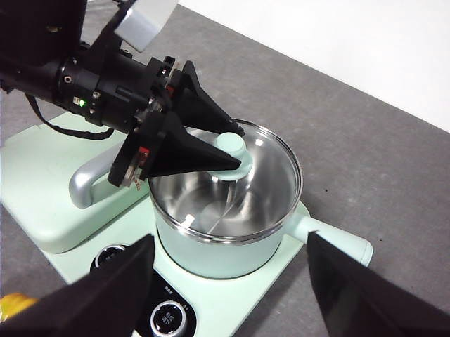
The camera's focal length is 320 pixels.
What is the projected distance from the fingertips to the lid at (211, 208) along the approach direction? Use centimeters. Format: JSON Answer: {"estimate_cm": 21.2}
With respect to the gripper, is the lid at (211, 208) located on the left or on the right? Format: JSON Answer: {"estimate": "left"}
